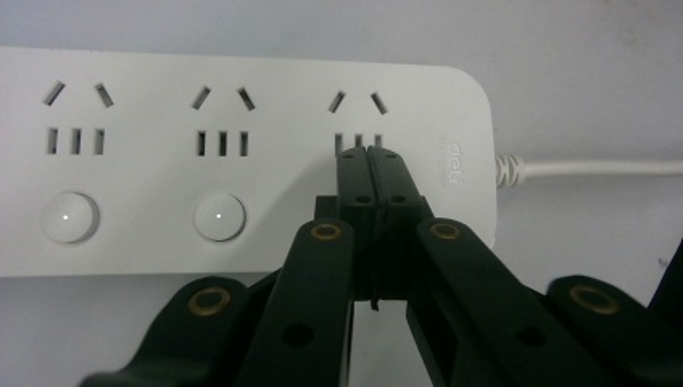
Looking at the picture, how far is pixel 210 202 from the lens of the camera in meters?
0.105

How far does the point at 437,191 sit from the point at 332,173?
0.034 meters

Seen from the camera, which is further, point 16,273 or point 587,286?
point 16,273

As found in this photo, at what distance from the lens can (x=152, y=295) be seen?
0.129 metres

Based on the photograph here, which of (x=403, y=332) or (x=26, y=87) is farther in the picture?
(x=403, y=332)

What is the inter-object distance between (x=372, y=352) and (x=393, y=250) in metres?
0.073

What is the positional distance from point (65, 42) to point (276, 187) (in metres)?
0.108

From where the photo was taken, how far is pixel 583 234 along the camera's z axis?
14.9 cm

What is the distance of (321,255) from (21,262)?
0.092 m

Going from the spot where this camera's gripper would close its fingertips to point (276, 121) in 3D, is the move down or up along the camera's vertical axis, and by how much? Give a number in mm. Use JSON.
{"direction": "up", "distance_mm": 18}

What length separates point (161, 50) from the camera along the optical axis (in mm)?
138

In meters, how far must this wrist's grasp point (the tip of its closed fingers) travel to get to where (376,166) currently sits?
0.017

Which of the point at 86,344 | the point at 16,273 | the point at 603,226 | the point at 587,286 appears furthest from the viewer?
the point at 603,226

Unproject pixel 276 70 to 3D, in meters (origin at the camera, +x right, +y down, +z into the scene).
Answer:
(-0.021, -0.039, 0.111)

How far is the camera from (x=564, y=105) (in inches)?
6.11

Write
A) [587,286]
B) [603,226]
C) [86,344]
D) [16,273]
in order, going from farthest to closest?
[603,226] → [86,344] → [16,273] → [587,286]

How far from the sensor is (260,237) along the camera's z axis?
10.6 centimetres

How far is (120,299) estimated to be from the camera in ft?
0.417

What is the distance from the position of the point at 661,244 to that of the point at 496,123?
0.297ft

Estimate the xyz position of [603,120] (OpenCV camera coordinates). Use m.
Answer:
(0.118, -0.033, 0.156)

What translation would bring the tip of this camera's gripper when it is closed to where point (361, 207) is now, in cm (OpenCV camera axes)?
(0.0, 0.8, -3.0)

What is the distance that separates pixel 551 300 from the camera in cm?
6.0

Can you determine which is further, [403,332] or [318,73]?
[403,332]

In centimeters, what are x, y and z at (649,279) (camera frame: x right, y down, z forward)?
(13.4, 3.7, 15.0)

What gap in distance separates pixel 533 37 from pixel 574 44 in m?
0.020

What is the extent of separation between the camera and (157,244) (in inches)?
4.03

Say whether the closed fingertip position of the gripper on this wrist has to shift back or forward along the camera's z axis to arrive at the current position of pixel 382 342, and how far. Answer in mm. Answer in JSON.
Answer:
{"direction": "forward", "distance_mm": 28}
